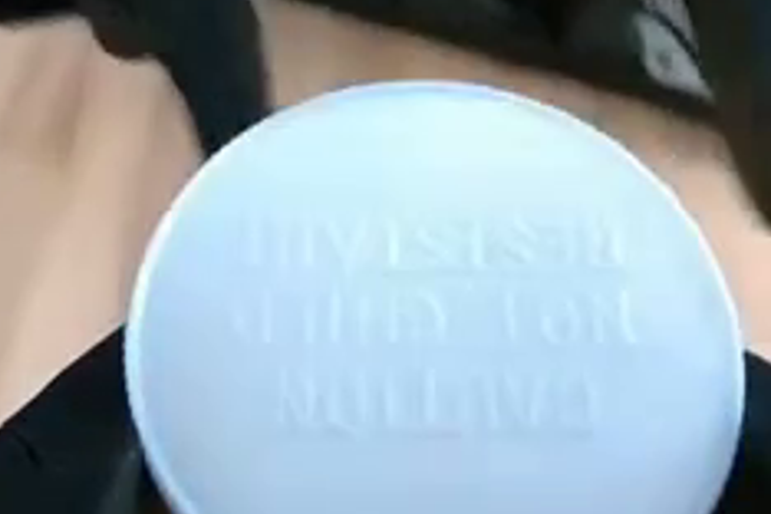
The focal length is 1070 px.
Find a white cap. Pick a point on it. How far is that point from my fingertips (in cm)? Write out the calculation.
Where the fingertips would meet: at (423, 346), depth: about 10.9 cm
White cap: at (436, 370), depth: about 7.0 cm
Ahead = object depth - fingertip depth = 7.0 - 10.9 = -3.9 cm
Right of the fingertips: about -0.3 cm
Down from the fingertips: about -0.5 cm
Straight-line distance = sqrt(ahead^2 + right^2 + down^2) = sqrt((-3.9)^2 + (-0.3)^2 + (-0.5)^2) = 3.9 cm
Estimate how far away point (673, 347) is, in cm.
7.1
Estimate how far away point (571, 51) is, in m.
0.555
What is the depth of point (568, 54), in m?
0.556
